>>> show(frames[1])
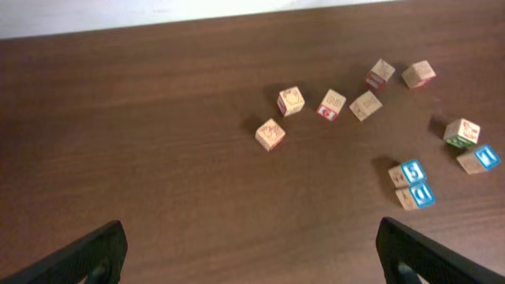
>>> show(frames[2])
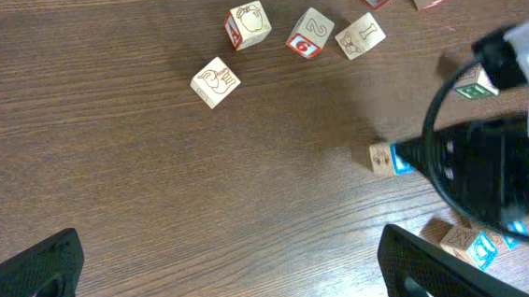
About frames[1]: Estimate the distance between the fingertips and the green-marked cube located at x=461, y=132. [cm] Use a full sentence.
The gap from the gripper tips to the green-marked cube located at x=461, y=132 is around 43.5 centimetres.
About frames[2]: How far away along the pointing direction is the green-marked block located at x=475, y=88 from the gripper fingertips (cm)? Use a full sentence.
Looking down the gripper's axis, the fingertips are behind the green-marked block located at x=475, y=88 by 25.5 centimetres.
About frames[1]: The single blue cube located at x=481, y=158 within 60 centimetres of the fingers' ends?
yep
